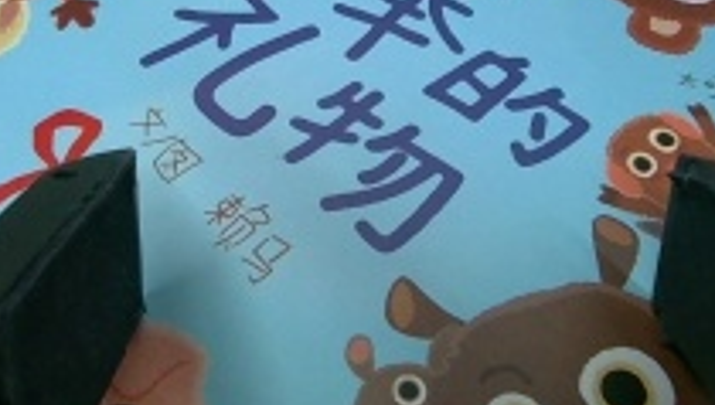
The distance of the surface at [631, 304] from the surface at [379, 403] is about 0.038 metres.
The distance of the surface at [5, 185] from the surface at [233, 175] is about 0.035 metres.
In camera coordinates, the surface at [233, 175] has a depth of 0.115 metres.
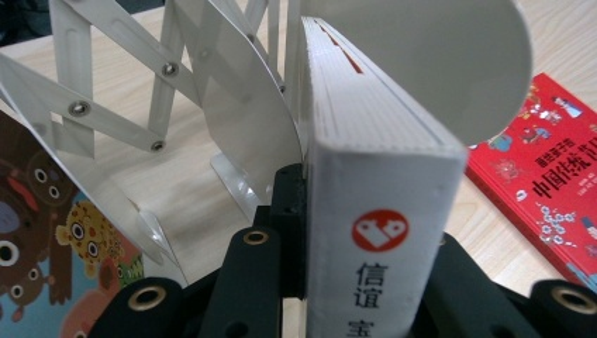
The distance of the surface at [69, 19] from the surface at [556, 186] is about 0.351 metres.
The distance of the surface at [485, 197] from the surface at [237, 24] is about 0.239 metres.
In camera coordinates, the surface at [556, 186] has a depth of 0.260 metres.
